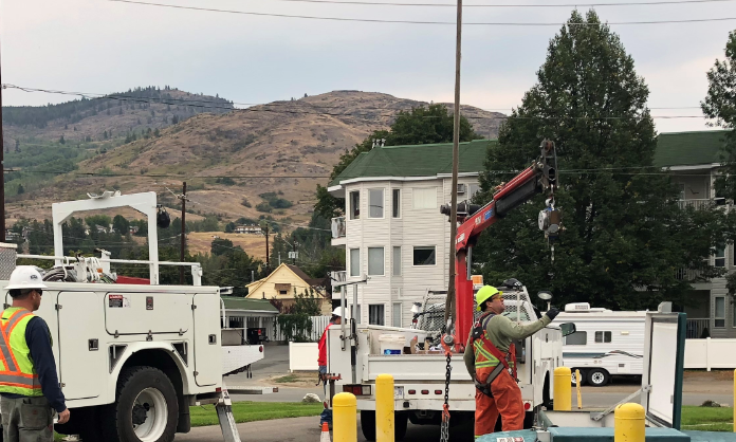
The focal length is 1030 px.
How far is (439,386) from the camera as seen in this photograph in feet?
41.4

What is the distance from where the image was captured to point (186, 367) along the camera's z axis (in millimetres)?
12648

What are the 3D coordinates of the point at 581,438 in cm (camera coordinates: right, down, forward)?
(169, 174, 830)

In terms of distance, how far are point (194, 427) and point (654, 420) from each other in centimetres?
929

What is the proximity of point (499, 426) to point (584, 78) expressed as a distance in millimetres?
34290

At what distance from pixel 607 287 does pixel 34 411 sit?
37.1 metres

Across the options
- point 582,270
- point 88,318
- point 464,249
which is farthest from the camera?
point 582,270

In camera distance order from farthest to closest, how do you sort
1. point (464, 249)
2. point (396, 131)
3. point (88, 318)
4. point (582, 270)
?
point (396, 131), point (582, 270), point (464, 249), point (88, 318)

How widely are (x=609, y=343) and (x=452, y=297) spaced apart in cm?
1737

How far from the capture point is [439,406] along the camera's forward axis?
12.6 meters

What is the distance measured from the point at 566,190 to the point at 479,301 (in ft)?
106

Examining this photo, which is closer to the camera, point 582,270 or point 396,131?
point 582,270

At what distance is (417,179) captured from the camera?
53.0m

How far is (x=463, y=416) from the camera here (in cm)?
1344

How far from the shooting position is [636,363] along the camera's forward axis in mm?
33594

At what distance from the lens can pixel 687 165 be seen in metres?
48.4

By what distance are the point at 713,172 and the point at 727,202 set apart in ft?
4.77

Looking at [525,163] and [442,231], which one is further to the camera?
[442,231]

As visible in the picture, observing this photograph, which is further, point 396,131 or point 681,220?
point 396,131

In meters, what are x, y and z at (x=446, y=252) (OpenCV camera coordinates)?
(3.94, 1.60, 52.64)

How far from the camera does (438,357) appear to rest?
41.5 ft

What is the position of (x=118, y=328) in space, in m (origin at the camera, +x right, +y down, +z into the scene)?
(-2.87, 1.23, 11.66)

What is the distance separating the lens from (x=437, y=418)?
14.4m
